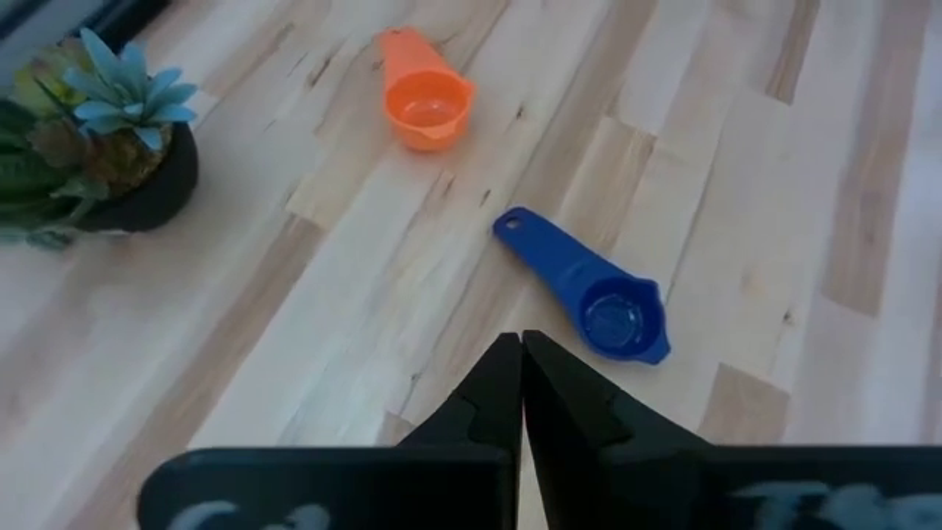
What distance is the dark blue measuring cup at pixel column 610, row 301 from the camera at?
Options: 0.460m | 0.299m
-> 0.299m
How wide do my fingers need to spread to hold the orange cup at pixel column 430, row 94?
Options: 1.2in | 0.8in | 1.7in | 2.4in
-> 2.4in
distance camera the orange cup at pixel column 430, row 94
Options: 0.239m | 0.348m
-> 0.348m
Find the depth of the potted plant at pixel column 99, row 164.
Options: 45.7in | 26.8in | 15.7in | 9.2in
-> 9.2in
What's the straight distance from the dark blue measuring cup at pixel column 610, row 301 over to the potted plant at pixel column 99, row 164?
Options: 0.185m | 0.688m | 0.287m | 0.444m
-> 0.287m
